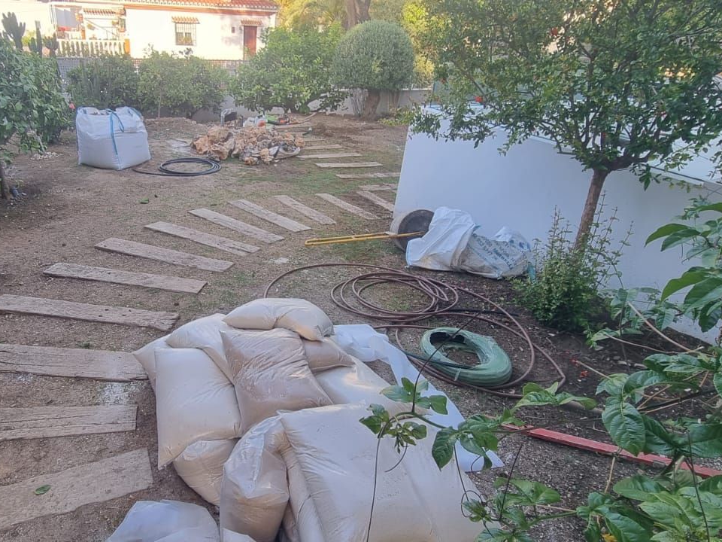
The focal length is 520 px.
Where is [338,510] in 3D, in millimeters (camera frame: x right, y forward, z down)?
(-83, 1663, 758)

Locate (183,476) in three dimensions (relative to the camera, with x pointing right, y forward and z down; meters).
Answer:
(-0.76, 2.11, 0.87)

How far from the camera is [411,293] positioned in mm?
4282

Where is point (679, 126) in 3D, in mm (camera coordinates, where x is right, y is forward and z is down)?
(1667, 3164, -776)

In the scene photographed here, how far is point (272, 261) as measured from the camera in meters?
4.63

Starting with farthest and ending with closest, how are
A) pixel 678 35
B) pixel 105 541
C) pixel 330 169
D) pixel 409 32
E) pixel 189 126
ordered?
pixel 409 32 > pixel 189 126 > pixel 330 169 > pixel 678 35 > pixel 105 541

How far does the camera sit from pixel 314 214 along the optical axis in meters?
6.06

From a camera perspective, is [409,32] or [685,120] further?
[409,32]

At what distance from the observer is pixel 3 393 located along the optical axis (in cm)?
249

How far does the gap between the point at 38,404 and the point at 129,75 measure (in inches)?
341

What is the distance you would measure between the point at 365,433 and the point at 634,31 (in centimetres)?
260

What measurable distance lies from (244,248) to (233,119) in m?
6.70

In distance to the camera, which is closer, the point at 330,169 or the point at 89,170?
the point at 89,170

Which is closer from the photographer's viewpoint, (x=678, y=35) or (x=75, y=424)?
(x=75, y=424)

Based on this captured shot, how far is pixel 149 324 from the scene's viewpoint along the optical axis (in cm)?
336

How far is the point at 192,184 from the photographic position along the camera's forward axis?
6.60 metres

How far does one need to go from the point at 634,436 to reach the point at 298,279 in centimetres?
344

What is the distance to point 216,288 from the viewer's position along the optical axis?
3986 mm

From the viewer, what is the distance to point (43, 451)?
2.18 m

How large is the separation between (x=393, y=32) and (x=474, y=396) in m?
10.0

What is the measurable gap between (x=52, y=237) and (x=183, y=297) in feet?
6.07

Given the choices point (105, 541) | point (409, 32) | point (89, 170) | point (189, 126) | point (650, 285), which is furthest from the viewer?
point (409, 32)

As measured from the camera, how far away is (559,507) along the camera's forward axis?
237 cm
